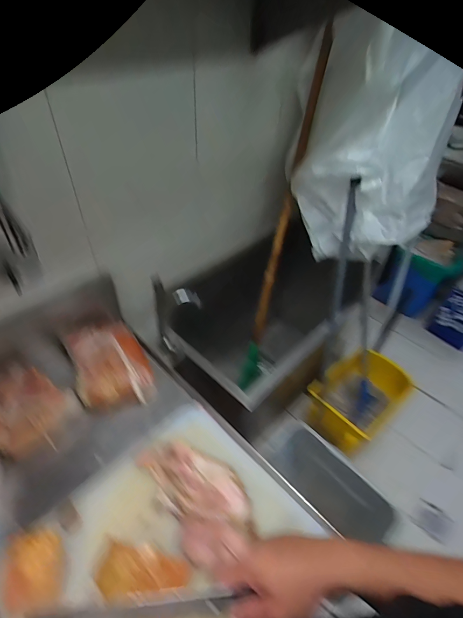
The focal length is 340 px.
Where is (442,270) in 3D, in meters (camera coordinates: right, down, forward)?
(1.060, -0.194, 1.692)

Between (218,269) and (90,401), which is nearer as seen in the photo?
(90,401)

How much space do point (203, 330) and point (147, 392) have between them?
83.7 cm

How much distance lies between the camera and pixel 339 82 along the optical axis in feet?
2.445

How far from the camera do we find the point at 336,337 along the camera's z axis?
131.3 centimetres

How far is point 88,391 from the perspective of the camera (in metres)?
0.661

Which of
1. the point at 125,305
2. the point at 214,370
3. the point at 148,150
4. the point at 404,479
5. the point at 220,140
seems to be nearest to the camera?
the point at 125,305

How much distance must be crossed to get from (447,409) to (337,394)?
0.619m

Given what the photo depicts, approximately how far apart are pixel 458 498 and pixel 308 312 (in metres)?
0.957

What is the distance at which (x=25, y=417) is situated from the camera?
605mm

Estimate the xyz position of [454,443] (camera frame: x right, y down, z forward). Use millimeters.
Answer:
(987, 593, 1492)

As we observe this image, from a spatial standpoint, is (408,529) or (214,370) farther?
(408,529)

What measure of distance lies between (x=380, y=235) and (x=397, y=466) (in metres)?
1.016

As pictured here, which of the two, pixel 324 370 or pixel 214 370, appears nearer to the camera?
pixel 214 370

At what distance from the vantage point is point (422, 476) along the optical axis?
1368mm

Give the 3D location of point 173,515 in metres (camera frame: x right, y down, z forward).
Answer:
(-0.092, 0.329, 0.536)

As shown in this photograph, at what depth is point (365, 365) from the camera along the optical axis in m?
1.406

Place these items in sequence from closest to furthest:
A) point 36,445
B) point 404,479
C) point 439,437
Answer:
point 36,445 → point 404,479 → point 439,437

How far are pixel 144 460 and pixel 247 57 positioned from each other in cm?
93.3

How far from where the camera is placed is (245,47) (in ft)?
2.588

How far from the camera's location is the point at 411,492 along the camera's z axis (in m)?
1.327

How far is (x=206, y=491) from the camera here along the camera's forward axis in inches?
21.60

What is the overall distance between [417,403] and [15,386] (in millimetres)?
1629
